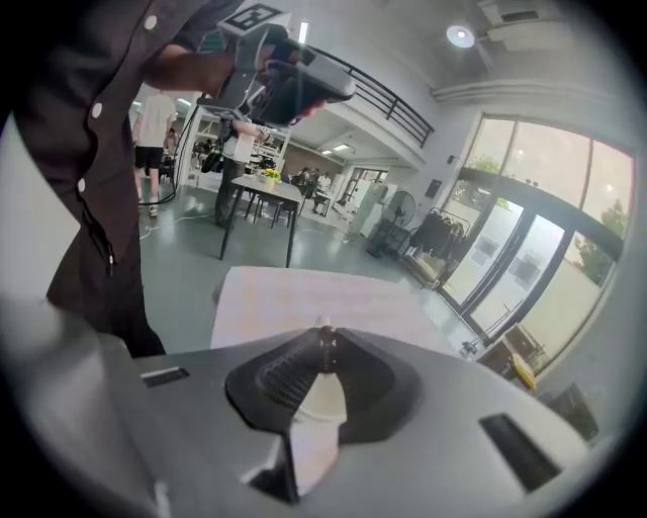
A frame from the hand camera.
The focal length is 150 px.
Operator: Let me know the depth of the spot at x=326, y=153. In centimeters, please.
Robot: Approx. 571.0 cm.
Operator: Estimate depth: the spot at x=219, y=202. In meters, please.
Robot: Approx. 1.574 m.
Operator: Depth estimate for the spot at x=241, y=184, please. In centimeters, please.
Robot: Approx. 111.6 cm.
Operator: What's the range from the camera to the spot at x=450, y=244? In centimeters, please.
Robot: Approx. 237.0 cm.
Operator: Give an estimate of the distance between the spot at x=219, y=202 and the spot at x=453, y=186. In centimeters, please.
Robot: Approx. 442.4 cm.
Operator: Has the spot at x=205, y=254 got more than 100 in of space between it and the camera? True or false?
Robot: False.
